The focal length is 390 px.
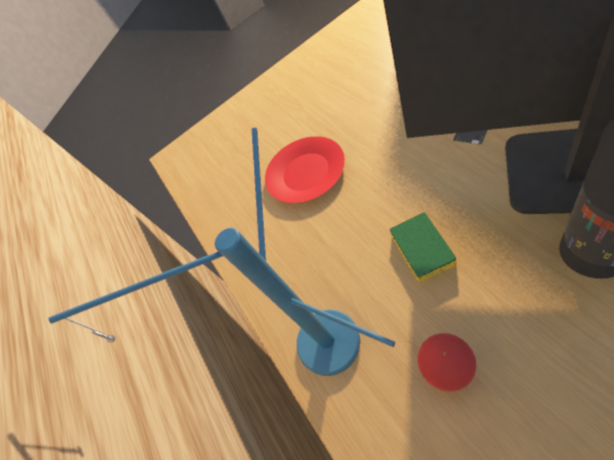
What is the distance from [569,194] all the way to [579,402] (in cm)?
30.9

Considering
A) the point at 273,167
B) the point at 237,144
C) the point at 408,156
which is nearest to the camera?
the point at 408,156

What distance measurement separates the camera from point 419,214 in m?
0.667

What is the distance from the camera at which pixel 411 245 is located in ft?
2.105

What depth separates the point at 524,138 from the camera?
695mm

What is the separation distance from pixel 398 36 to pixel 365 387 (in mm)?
486

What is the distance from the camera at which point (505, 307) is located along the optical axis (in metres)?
0.567

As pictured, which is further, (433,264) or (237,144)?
(237,144)

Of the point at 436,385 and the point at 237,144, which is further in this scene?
the point at 237,144

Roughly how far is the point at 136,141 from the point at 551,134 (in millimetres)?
2492

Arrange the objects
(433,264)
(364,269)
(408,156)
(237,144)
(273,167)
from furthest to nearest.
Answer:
(237,144) → (273,167) → (408,156) → (364,269) → (433,264)

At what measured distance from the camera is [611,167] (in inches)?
15.52

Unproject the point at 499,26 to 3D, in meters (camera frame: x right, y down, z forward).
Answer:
(0.227, -0.241, 0.461)

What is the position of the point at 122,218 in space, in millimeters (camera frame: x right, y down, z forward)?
(-460, -28, 964)

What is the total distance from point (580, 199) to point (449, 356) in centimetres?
25.0

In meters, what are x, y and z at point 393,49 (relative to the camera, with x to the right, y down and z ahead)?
(0.113, -0.237, 0.510)

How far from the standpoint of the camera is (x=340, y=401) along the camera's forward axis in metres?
0.575

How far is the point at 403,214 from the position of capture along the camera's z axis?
706mm

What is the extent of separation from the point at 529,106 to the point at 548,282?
253mm

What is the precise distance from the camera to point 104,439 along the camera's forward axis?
38.9 cm

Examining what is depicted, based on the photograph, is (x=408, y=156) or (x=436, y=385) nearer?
(x=436, y=385)

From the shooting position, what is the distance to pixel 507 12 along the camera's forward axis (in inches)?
17.55

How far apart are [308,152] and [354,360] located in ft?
1.527
